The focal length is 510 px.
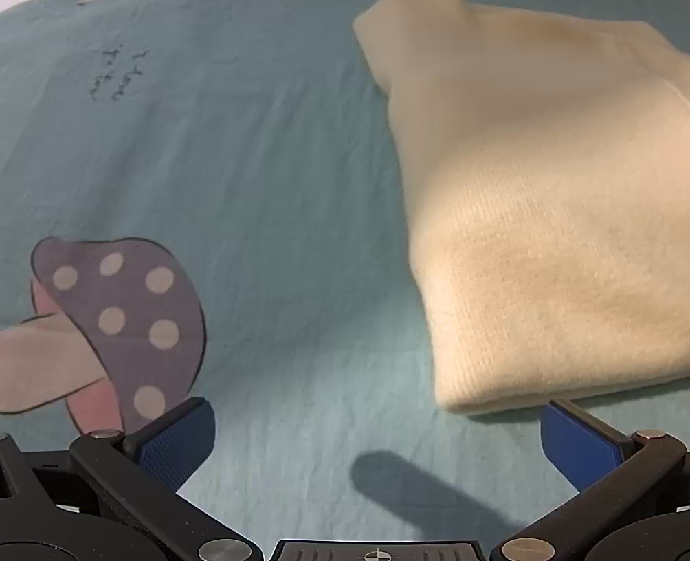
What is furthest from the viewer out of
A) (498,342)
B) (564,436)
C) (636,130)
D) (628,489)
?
(636,130)

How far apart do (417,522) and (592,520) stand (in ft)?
0.388

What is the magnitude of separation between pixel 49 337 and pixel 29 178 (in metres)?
0.136

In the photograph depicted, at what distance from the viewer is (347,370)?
0.207 metres

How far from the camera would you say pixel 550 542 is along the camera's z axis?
6.2 centimetres

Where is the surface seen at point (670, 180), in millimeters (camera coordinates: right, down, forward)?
(139, -44, 188)

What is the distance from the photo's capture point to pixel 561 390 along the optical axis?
0.170 meters

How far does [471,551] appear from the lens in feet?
0.201

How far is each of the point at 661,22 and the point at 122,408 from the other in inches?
18.41

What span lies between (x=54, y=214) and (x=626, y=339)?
0.999 ft

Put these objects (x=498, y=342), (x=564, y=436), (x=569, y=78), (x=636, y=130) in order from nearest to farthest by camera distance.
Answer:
1. (x=564, y=436)
2. (x=498, y=342)
3. (x=636, y=130)
4. (x=569, y=78)

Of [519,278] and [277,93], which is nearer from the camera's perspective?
[519,278]

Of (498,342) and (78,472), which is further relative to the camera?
(498,342)

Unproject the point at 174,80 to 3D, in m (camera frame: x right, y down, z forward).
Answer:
(-0.122, -0.141, 0.332)

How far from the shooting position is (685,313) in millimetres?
161

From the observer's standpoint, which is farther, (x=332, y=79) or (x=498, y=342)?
(x=332, y=79)

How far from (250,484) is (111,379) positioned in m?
0.083

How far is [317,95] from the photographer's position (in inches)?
11.92

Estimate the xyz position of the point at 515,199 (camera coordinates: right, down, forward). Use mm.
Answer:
(63, -30, 183)

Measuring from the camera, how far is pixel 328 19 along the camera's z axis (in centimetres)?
35.2

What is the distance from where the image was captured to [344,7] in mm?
360

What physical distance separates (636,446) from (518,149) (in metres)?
0.139

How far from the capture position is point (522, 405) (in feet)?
0.582
